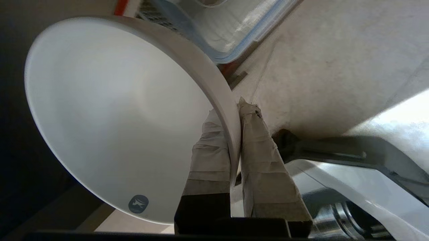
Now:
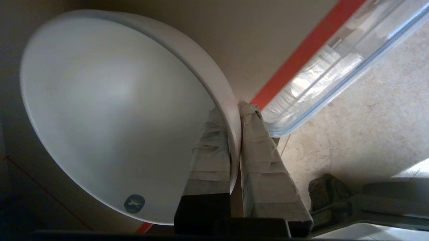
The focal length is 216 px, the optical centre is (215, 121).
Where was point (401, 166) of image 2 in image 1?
[349, 125]
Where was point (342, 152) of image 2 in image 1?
[301, 109]
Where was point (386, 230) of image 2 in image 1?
[318, 165]
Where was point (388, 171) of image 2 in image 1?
[339, 129]
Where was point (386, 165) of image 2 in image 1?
[338, 123]
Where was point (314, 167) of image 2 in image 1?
[275, 124]
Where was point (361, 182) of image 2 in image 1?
[315, 140]
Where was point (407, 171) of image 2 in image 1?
[354, 129]
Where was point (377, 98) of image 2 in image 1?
[335, 55]
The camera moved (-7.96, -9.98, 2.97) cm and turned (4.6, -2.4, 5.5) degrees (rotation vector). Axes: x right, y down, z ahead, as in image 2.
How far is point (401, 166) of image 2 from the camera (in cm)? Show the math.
In image 1: (349, 125)
Lens distortion: small
Corrected for the turn = (349, 125) rotated by (-4.6, 2.4, -5.5) degrees = (363, 129)
Disparity in x = 363 − 401 = -38 px
Pixels from centre = 363 − 215 = 148 px
Depth = (focal length × move right − pixels from centre × move ahead) ÷ disparity = (216 × (-7.96) − 148 × 2.97) ÷ (-38) = (-1719.36 − 439.56) ÷ (-38) = -2158.92 ÷ (-38) = 56.8 cm
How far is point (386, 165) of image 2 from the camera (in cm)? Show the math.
In image 1: (338, 123)
Lens distortion: small
Corrected for the turn = (338, 123) rotated by (-4.6, 2.4, -5.5) degrees = (351, 128)
Disparity in y = 128 − 165 = -37 px
Pixels from centre = 128 − 121 = 7 px
Depth = (focal length × move down − pixels from centre × move ahead) ÷ disparity = (216 × (-9.98) − 7 × 2.97) ÷ (-37) = (-2155.68 − 20.79) ÷ (-37) = -2176.47 ÷ (-37) = 58.8 cm
